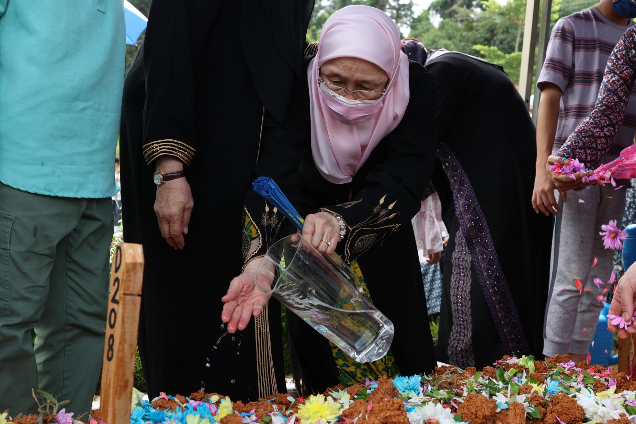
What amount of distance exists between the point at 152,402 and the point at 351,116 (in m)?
0.90

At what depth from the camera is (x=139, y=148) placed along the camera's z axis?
182 cm

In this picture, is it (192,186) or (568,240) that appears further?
(568,240)

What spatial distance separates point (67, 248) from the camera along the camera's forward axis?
65.8 inches

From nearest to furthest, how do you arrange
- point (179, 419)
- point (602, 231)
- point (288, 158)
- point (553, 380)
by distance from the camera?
point (179, 419) < point (553, 380) < point (288, 158) < point (602, 231)

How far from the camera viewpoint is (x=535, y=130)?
2.61 m

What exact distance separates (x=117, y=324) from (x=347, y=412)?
1.66ft

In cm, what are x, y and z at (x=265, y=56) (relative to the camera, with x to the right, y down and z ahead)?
(-14, -42, 174)

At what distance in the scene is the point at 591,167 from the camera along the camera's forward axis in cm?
214

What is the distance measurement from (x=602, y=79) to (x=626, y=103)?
1.14ft

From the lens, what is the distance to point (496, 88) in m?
2.39

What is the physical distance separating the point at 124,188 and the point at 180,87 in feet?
1.31

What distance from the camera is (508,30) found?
23.5 metres

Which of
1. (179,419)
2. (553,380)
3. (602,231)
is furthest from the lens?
(602,231)

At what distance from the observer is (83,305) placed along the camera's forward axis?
1.69 m

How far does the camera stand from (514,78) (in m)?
19.5

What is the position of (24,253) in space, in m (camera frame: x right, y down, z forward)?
(-0.69, 0.10, 1.51)

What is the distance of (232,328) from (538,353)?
4.98 ft

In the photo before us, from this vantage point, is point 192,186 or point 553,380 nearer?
point 553,380

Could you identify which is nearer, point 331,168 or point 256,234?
point 256,234

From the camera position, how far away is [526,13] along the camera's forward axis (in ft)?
13.1

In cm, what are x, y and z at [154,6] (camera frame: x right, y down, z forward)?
(-43, -54, 170)

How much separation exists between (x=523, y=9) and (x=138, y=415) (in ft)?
77.0
